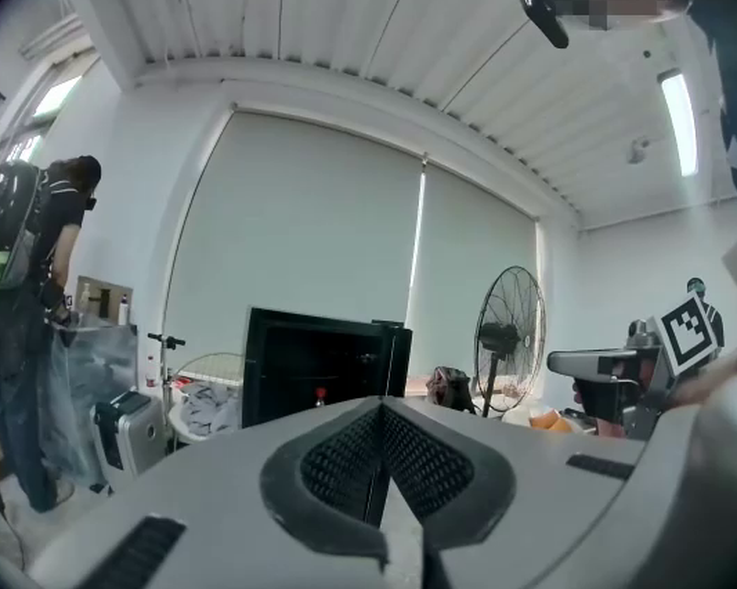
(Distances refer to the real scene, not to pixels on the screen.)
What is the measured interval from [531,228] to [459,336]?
173.2 cm

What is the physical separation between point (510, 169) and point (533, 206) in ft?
2.134

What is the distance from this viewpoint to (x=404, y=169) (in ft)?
5.301

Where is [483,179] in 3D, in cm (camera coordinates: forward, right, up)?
(176.8, 115.3, 117.1)

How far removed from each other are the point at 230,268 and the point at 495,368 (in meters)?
1.782

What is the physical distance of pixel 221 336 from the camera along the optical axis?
1203mm

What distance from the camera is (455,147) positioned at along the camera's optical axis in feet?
5.172

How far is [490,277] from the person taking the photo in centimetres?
183.4

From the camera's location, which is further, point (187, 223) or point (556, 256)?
point (556, 256)

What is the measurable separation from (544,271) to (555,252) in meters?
0.295

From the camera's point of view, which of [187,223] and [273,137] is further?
[273,137]

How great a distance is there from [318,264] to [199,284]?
2.694ft

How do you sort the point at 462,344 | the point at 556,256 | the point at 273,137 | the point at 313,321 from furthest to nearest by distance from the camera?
the point at 556,256 > the point at 462,344 > the point at 273,137 > the point at 313,321

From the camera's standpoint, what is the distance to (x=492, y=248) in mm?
1861

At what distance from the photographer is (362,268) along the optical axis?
1.488m

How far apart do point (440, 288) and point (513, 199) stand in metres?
1.472

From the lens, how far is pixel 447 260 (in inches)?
66.66

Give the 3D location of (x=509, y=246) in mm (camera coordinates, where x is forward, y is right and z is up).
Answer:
(1940, 1515, 514)

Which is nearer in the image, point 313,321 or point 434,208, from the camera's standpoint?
point 313,321

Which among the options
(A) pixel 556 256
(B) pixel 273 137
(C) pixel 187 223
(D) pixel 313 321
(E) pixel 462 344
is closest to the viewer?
(D) pixel 313 321

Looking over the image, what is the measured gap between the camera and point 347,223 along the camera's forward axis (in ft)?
4.805

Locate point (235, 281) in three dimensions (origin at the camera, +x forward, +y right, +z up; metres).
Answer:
(1.242, -0.873, 0.084)

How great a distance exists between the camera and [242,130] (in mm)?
1245
